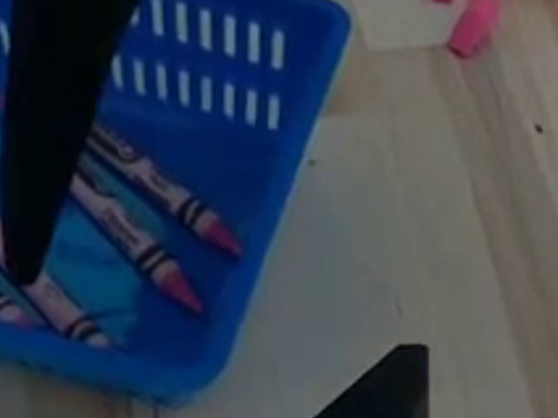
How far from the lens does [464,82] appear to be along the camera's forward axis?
0.956ft

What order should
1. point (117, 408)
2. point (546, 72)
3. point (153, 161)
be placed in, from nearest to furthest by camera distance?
1. point (117, 408)
2. point (153, 161)
3. point (546, 72)

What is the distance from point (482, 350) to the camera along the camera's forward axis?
240 millimetres

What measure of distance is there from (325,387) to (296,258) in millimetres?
41

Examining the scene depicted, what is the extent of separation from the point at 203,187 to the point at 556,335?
0.11m

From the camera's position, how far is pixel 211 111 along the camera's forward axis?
273 mm

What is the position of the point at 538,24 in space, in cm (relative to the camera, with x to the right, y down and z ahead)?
(9.6, -6.8, 30.6)

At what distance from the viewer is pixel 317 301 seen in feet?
0.82

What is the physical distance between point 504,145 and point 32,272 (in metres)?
0.18

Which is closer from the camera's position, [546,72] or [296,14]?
[296,14]

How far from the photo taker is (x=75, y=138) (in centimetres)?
13.4

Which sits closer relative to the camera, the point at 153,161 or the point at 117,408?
the point at 117,408

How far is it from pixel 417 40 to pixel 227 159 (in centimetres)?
8.4

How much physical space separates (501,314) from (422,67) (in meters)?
0.10

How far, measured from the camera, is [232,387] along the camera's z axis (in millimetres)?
236

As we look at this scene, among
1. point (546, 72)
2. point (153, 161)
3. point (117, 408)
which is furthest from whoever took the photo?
point (546, 72)

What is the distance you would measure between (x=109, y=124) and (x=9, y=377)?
81 mm

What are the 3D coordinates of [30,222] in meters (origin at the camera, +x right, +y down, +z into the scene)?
(-0.036, 0.002, 0.138)

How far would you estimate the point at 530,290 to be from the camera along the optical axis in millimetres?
250

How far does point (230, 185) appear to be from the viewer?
10.44 inches

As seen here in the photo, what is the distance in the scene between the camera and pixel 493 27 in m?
0.30

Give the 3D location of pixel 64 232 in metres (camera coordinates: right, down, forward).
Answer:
(-0.059, 0.007, 0.257)

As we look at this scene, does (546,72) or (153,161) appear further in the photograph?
(546,72)
